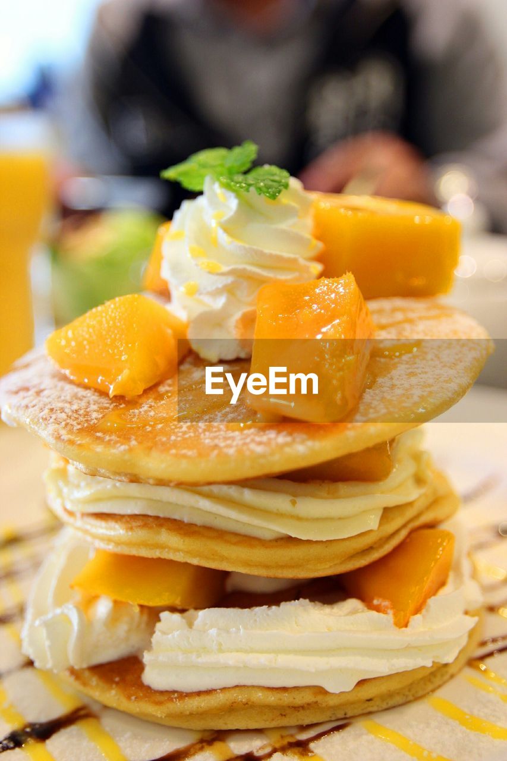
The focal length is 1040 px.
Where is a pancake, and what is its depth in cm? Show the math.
Pixel: (257, 698)
Edges: (68, 680), (471, 656)
Apparent span = √((471 - 68)² + (680 - 656)²) = 404 px
Real span ≈ 9.3 cm
Depth = focal length · real span / apparent span = 1040 · 9.3 / 404 = 23.9 cm
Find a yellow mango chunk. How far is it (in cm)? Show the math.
Pixel: (150, 581)
Edges: (78, 574), (223, 589)
Apparent span = √((223 - 78)² + (589 - 574)²) = 146 px
Real span ≈ 3.5 cm
Depth = focal length · real span / apparent span = 1040 · 3.5 / 146 = 24.9 cm
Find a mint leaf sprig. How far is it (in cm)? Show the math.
Pixel: (230, 170)
Edges: (164, 169), (289, 176)
Apparent span = √((289 - 164)² + (176 - 169)²) = 125 px
Real span ≈ 3.2 cm
Depth = focal length · real span / apparent span = 1040 · 3.2 / 125 = 26.6 cm
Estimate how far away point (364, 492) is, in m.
0.24
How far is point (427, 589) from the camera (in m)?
0.25
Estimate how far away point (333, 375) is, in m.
0.22
